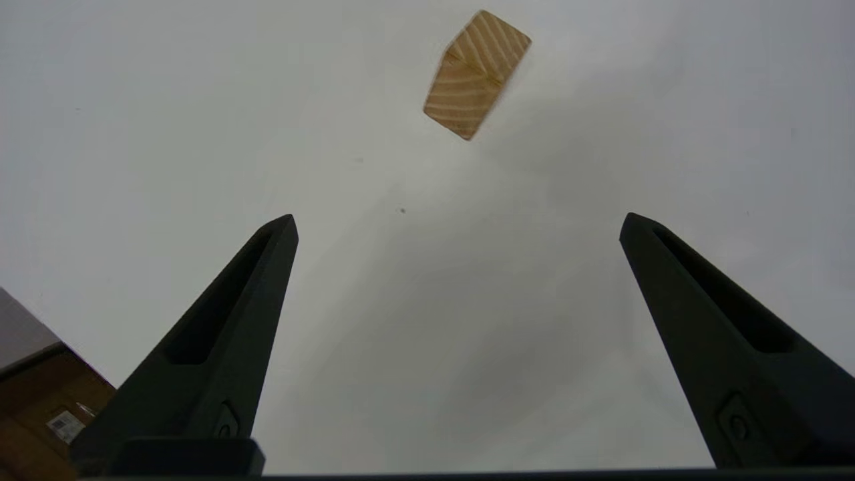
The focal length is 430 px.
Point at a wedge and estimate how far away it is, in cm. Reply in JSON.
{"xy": [475, 73], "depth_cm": 16.5}
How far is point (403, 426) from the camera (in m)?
0.23
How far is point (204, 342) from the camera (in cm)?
8.2
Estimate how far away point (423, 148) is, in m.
0.19
